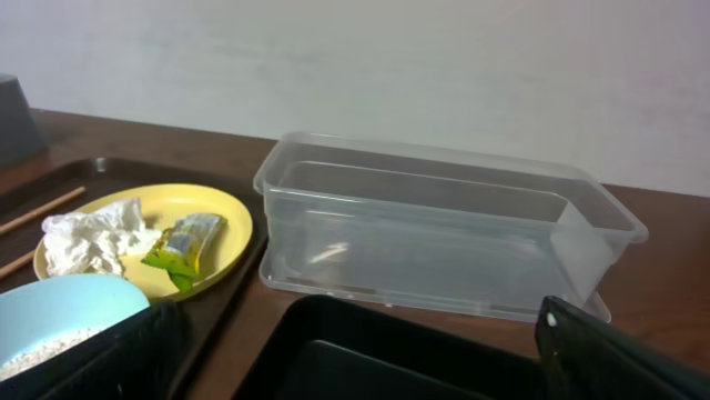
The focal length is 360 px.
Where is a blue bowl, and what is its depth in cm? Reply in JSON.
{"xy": [60, 305], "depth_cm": 25.2}
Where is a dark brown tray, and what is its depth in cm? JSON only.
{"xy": [107, 176], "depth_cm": 46.1}
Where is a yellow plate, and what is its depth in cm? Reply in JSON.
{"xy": [171, 201], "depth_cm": 41.4}
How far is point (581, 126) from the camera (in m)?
0.544
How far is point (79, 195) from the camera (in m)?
0.419
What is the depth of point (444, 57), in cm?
52.1
